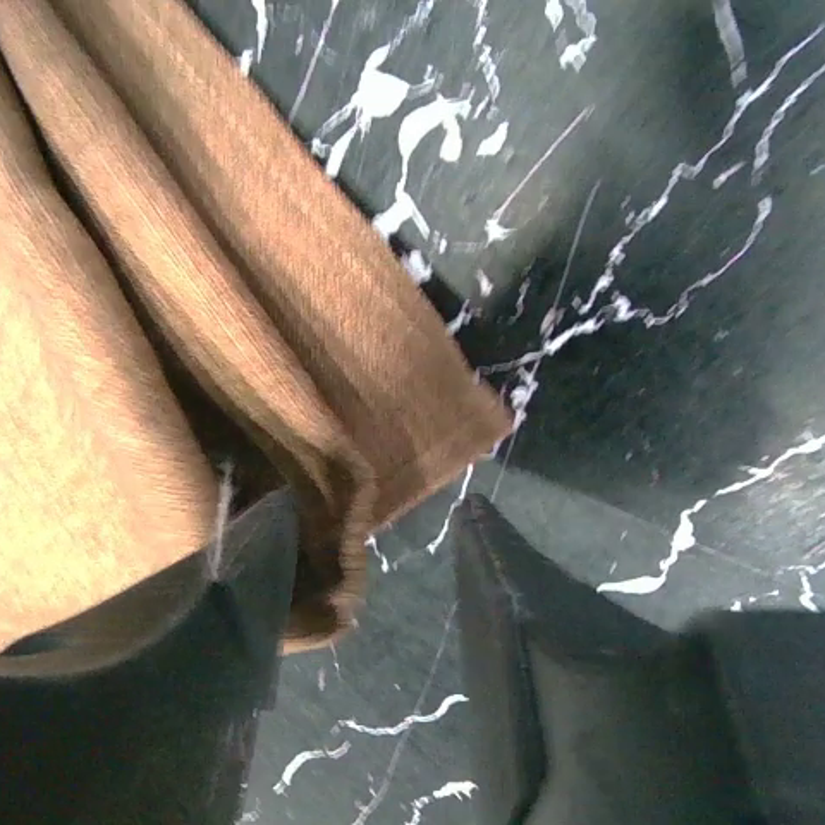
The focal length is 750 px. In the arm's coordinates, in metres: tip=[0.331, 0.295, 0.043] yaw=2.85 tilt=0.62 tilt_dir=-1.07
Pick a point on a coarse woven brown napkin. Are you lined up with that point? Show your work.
Coarse woven brown napkin: pixel (45, 284)
Spot straight below the gripper: (415, 461)
Offset right in the picture ~ -0.093 m
Offset up in the picture ~ 0.033 m
Picture right, in the arm's axes = (cos(yaw), sin(yaw)) = (cos(2.85), sin(2.85)) = (-0.958, 0.287)
Picture up, in the arm's axes = (-sin(yaw), cos(yaw)) = (-0.287, -0.958)
Move = offset right * picture right + offset up * picture up = -0.093 * (-0.958, 0.287) + 0.033 * (-0.287, -0.958) = (0.080, -0.058) m
Target = tip + move = (0.331, 0.295) + (0.080, -0.058) = (0.411, 0.237) m
Length of the move = sqrt(0.080**2 + (-0.058)**2) = 0.099 m
Lined up (within 0.02 m)? 0.099 >= 0.02, so no
